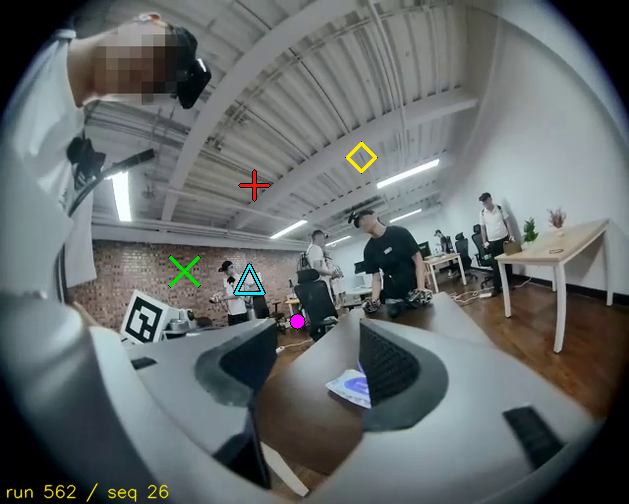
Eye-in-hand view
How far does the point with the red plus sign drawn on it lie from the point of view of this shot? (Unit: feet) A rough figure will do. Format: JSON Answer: {"result_ft": 8}
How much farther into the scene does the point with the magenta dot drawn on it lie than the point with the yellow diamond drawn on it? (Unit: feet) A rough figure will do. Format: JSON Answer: {"result_ft": 5}
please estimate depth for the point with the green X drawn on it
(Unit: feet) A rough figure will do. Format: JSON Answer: {"result_ft": 9}
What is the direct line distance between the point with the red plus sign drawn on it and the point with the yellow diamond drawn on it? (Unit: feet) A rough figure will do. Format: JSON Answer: {"result_ft": 7}
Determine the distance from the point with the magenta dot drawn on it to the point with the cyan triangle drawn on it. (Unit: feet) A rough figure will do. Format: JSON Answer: {"result_ft": 6}
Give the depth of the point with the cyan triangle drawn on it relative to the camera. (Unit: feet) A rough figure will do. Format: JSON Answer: {"result_ft": 13}
